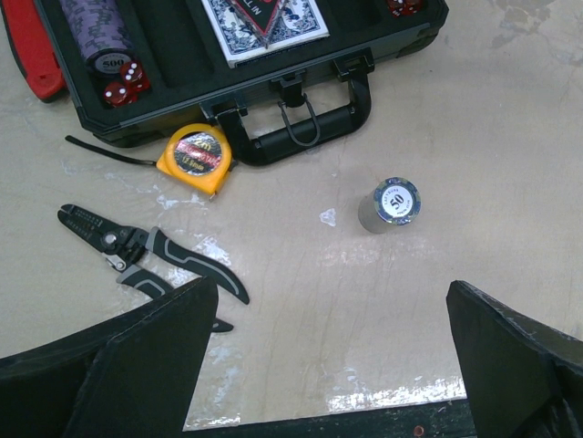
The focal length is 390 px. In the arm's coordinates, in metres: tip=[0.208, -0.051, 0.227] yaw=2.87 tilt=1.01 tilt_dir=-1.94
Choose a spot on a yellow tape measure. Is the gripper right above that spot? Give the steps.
Yellow tape measure: at (194, 160)
Spot straight below the gripper: (305, 286)
Gap right in the image ≈ -0.100 m
Gap up in the image ≈ 0.108 m
Image right, in the arm's axes = (cos(yaw), sin(yaw)) = (cos(2.87), sin(2.87)) = (-0.963, 0.268)
Image up, in the arm's axes = (-sin(yaw), cos(yaw)) = (-0.268, -0.963)
Move = gap right × image right + gap up × image up = -0.100 × (-0.963, 0.268) + 0.108 × (-0.268, -0.963) = (0.067, -0.131) m
Goal = tip + move = (0.208, -0.051) + (0.067, -0.131) = (0.275, -0.182) m
Length of the move = √(0.067² + (-0.131)²) = 0.147 m
Lined up (within 0.02 m)? 0.147 ≥ 0.02, so no
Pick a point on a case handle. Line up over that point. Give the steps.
Case handle: at (261, 151)
Spot straight below the gripper: (305, 286)
Gap right in the image ≈ -0.043 m
Gap up in the image ≈ 0.120 m
Image right, in the arm's axes = (cos(yaw), sin(yaw)) = (cos(2.87), sin(2.87)) = (-0.963, 0.268)
Image up, in the arm's axes = (-sin(yaw), cos(yaw)) = (-0.268, -0.963)
Move = gap right × image right + gap up × image up = -0.043 × (-0.963, 0.268) + 0.120 × (-0.268, -0.963) = (0.009, -0.127) m
Goal = tip + move = (0.208, -0.051) + (0.009, -0.127) = (0.217, -0.178) m
Length of the move = √(0.009² + (-0.127)²) = 0.127 m
Lined up to begin with (within 0.02 m)? 0.127 ≥ 0.02, so no
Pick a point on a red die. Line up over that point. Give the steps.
Red die: at (132, 73)
Spot straight below the gripper: (305, 286)
Gap right in the image ≈ -0.147 m
Gap up in the image ≈ 0.170 m
Image right, in the arm's axes = (cos(yaw), sin(yaw)) = (cos(2.87), sin(2.87)) = (-0.963, 0.268)
Image up, in the arm's axes = (-sin(yaw), cos(yaw)) = (-0.268, -0.963)
Move = gap right × image right + gap up × image up = -0.147 × (-0.963, 0.268) + 0.170 × (-0.268, -0.963) = (0.096, -0.203) m
Goal = tip + move = (0.208, -0.051) + (0.096, -0.203) = (0.304, -0.254) m
Length of the move = √(0.096² + (-0.203)²) = 0.225 m
Lined up to begin with (within 0.02 m)? 0.225 ≥ 0.02, so no
